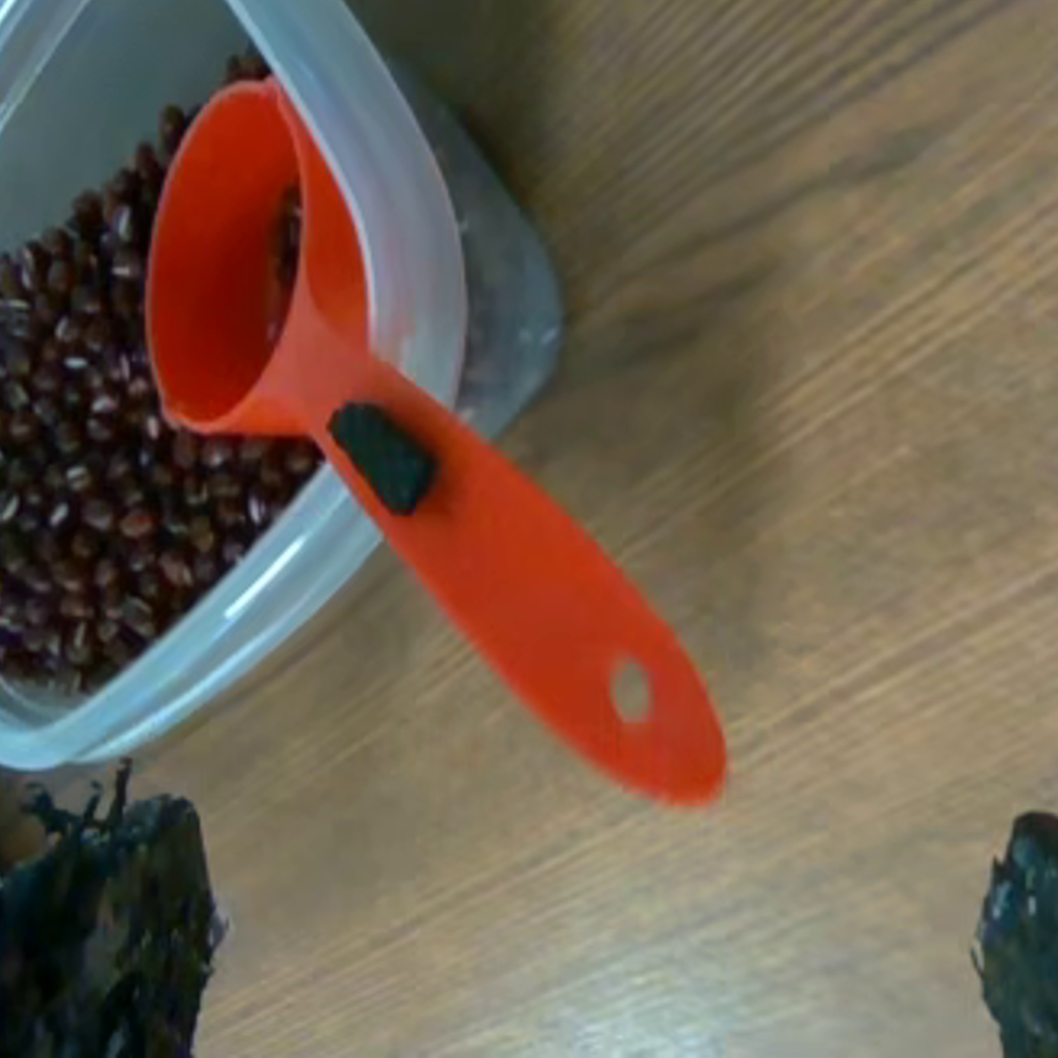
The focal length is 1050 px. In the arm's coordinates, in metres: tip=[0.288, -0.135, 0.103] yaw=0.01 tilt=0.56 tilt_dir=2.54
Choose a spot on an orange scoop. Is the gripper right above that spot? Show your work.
Orange scoop: pixel (569, 640)
Where the gripper would land: (695, 782)
Offset right in the image ≈ -0.017 m
Offset up in the image ≈ 0.013 m
Image right, in the arm's axes = (cos(yaw), sin(yaw)) = (cos(0.01), sin(0.01)) = (1.000, 0.010)
Image up, in the arm's axes = (-sin(yaw), cos(yaw)) = (-0.010, 1.000)
Move = offset right × image right + offset up × image up = -0.017 × (1.000, 0.010) + 0.013 × (-0.010, 1.000) = (-0.017, 0.013) m
New position = tip + move = (0.288, -0.135) + (-0.017, 0.013) = (0.271, -0.122) m
Length of the move = √((-0.017)² + 0.013²) = 0.021 m
Lined up (within 0.02 m)? 0.021 ≥ 0.02, so no
